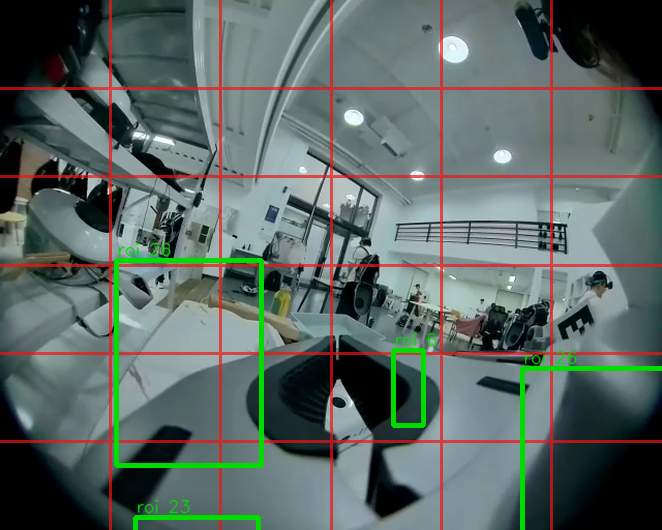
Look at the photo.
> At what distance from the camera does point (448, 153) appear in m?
3.74
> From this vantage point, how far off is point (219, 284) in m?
2.72
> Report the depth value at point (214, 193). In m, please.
3.08
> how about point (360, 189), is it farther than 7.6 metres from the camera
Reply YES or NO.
NO.
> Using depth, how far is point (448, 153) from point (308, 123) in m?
4.48
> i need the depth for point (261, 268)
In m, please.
3.50
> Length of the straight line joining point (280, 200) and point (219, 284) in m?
2.60
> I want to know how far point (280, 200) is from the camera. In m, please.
3.96
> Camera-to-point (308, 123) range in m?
3.75
